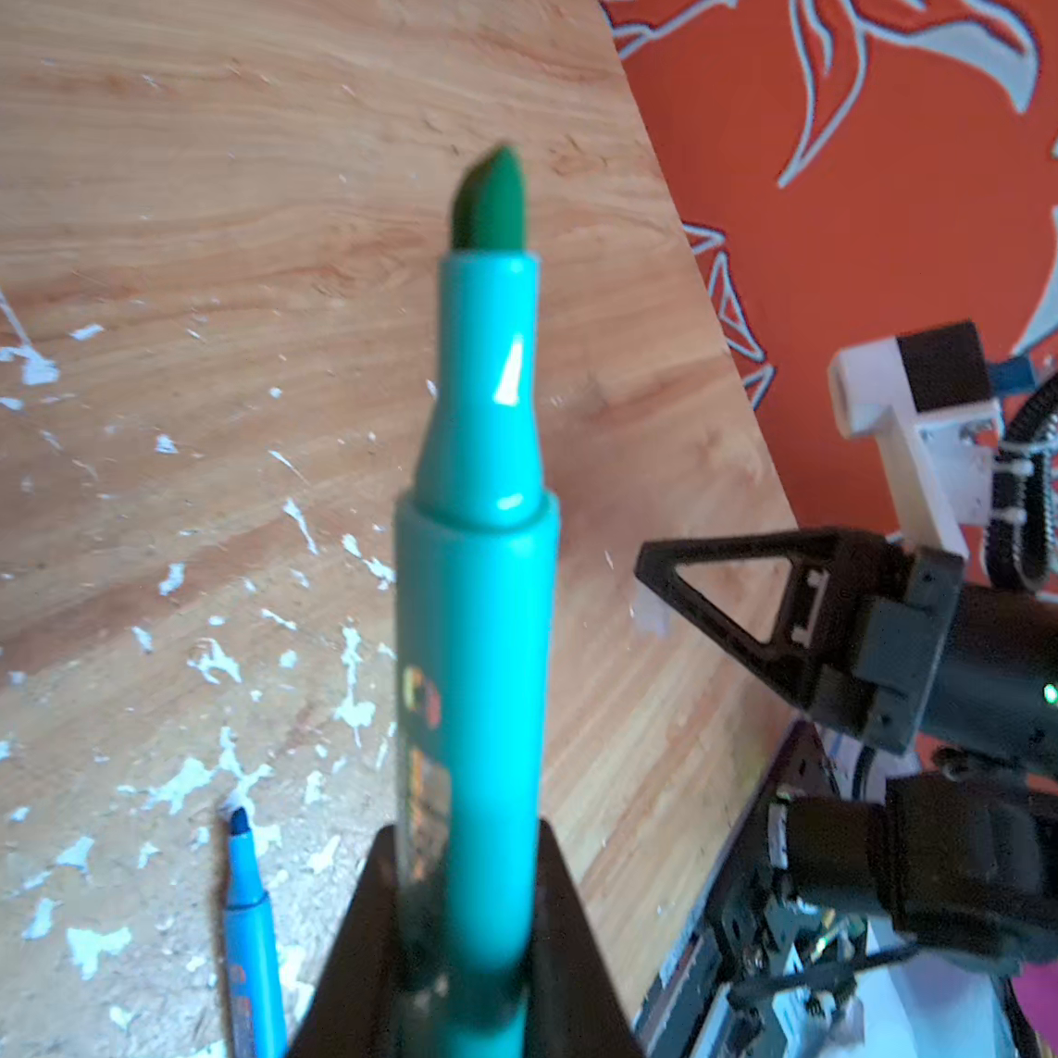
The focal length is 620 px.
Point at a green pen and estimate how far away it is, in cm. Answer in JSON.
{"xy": [475, 508], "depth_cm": 5.4}
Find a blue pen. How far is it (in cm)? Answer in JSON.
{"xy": [253, 964], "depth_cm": 18.9}
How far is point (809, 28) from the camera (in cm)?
53.6
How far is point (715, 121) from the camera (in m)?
0.606
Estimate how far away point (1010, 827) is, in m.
0.333
